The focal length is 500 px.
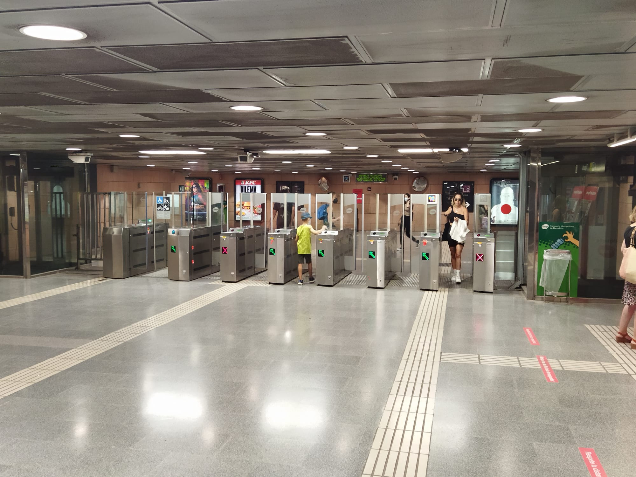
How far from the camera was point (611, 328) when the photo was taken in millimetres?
6184

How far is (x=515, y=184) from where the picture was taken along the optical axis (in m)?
19.8

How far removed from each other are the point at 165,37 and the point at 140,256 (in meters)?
8.82

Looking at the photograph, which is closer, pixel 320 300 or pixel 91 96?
pixel 91 96

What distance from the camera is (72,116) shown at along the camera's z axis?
5.35 metres

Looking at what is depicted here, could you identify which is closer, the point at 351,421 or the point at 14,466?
the point at 14,466

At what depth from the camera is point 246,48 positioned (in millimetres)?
2637

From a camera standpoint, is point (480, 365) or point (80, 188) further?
point (80, 188)

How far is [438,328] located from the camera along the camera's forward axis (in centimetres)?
618

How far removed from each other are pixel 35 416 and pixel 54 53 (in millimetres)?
2581

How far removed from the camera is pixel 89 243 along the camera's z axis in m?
11.8

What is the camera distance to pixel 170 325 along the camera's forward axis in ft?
20.7

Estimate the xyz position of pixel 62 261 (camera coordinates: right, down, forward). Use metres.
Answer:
(-5.71, 0.52, 11.13)

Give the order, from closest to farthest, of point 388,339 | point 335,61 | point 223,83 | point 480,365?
1. point 335,61
2. point 223,83
3. point 480,365
4. point 388,339

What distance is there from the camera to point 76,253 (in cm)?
1145

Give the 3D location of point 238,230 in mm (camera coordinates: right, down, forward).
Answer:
(-1591, -156, 9969)

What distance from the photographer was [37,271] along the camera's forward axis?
10406 millimetres

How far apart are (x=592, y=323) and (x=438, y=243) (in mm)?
2958

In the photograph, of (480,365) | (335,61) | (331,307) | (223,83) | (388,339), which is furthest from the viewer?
(331,307)

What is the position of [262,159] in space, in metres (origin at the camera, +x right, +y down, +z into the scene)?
(-1.35, -1.95, 12.20)

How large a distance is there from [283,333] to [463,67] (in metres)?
3.85

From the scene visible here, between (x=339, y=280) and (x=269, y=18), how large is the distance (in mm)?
7864

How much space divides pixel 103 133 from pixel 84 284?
358 centimetres
